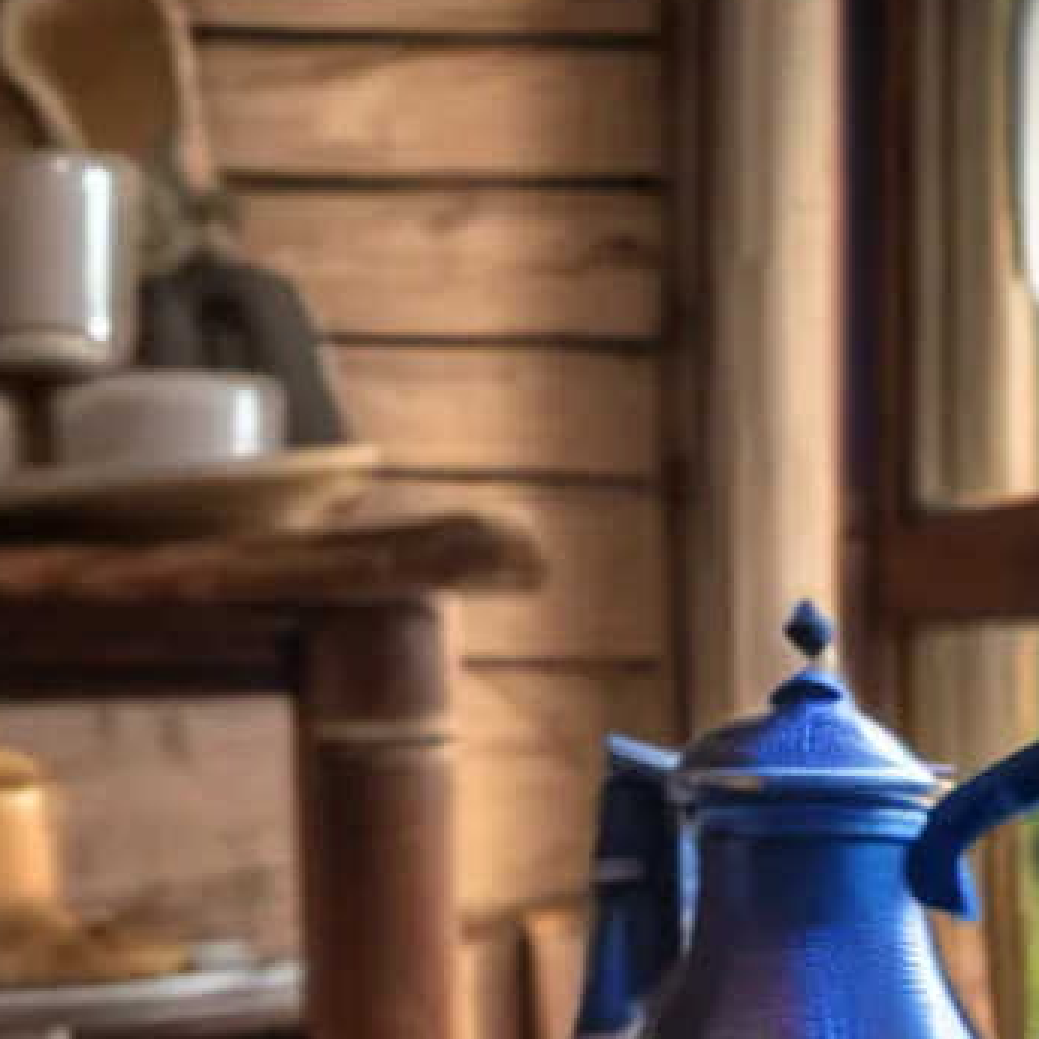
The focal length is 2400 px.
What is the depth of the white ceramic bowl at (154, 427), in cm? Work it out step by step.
Endpoints: (54, 420), (286, 420)
Real size ~ 19.4 cm
Size in pixels = 286 - 54 = 232 px
Distance = focal length * real size / size in pixels = 2400 * 19.4 / 232 = 200.7 cm
